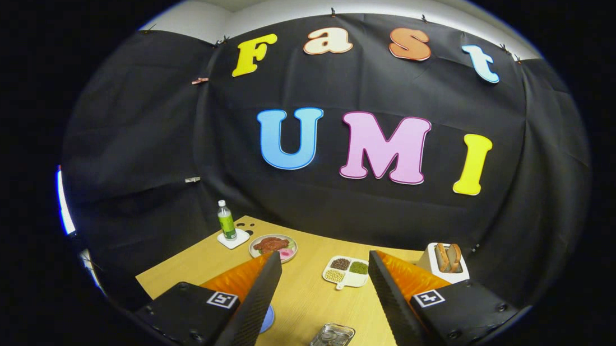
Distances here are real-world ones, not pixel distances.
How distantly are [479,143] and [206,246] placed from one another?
1.337 metres

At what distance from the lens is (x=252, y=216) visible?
3.579 feet

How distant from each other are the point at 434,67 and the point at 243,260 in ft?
4.048

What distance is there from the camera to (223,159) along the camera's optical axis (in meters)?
1.070

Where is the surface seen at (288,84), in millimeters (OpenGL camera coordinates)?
(-106, 493, -792)

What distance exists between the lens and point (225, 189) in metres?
1.117

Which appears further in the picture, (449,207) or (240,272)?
(449,207)

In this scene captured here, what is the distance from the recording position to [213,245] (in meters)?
0.713

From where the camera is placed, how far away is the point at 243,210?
1.108 m

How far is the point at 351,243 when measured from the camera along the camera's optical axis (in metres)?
0.780

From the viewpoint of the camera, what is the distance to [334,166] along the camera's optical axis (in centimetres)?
80.4

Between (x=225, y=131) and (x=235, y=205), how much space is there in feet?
1.756

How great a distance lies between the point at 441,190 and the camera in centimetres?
63.8

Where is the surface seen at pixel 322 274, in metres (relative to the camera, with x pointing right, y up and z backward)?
(0.043, -0.417, -0.563)

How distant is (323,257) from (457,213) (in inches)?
25.85

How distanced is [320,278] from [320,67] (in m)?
0.995

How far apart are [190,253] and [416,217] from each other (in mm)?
1045

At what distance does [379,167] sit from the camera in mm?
727

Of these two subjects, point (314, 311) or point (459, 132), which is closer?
point (314, 311)

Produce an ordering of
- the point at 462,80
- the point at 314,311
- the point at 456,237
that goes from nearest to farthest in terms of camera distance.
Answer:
the point at 314,311 < the point at 462,80 < the point at 456,237

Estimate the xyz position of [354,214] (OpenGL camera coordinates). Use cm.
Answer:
(21.5, -22.0, -81.8)

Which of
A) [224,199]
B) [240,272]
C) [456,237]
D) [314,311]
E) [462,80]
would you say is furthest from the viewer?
[224,199]

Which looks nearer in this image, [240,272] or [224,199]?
[240,272]
